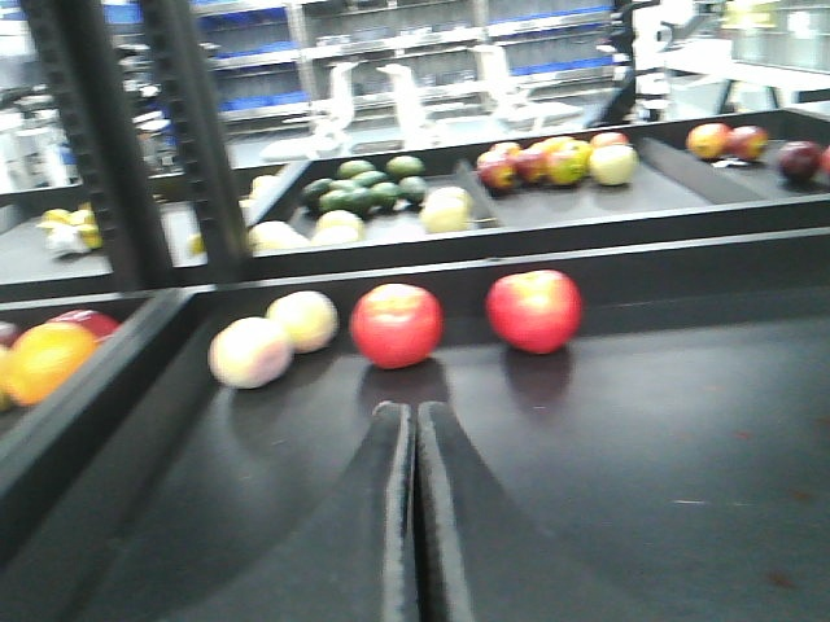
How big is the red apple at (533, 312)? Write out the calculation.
True span ~ 10.3 cm
Opposite edges: (489, 320), (581, 305)
Span in the image = sqrt((581 - 489)**2 + (320 - 305)**2) = 93 px
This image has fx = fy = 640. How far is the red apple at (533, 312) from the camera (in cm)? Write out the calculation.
Distance from the camera = focal length * true span / span in the image = 640 * 10.3 / 93 = 70.9 cm
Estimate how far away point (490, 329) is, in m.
0.798
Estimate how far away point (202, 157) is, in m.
0.806
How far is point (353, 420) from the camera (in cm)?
64.2
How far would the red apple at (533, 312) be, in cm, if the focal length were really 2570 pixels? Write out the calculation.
Distance from the camera = focal length * true span / span in the image = 2570 * 10.3 / 93 = 284.6 cm
